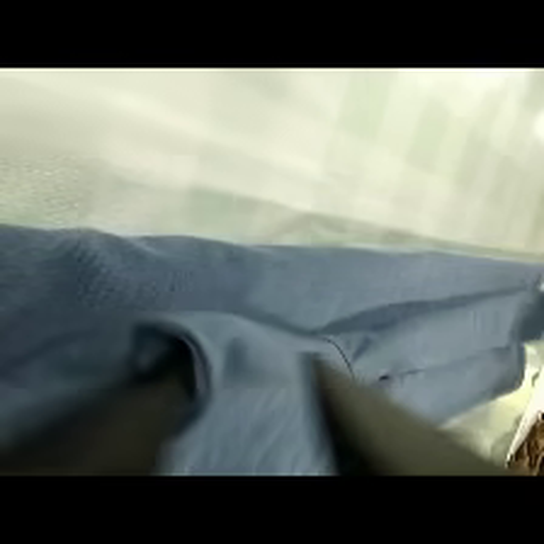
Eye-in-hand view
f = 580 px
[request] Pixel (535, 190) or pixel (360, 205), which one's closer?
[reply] pixel (360, 205)
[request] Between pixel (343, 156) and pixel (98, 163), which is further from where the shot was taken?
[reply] pixel (343, 156)
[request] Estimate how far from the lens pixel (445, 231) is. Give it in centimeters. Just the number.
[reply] 40.7
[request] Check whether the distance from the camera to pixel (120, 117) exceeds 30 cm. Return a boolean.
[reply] False
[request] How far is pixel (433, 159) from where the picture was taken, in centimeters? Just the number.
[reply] 35.6
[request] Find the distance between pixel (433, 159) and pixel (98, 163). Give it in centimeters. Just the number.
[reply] 23.9
